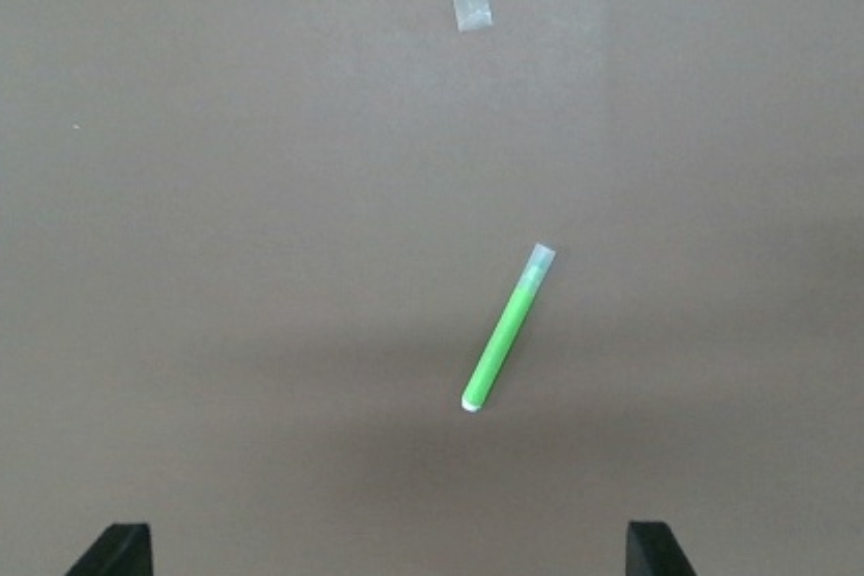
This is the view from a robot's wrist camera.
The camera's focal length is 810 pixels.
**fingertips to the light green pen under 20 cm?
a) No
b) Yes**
a)

